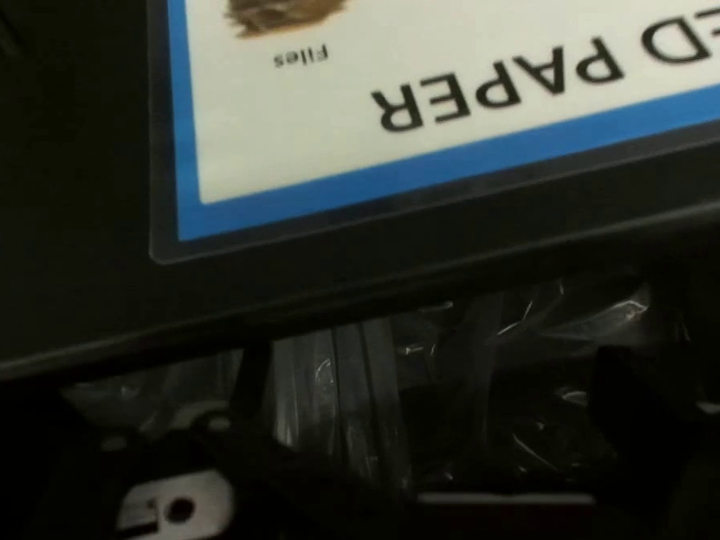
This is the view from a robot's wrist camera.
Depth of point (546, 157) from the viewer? About 160 mm
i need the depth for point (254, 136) About 176 mm
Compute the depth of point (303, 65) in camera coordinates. About 189 mm
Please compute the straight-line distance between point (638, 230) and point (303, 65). About 110 mm
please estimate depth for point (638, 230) About 149 mm
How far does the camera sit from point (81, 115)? About 189 mm
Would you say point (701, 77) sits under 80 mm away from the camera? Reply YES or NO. NO
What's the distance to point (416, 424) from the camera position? About 501 mm
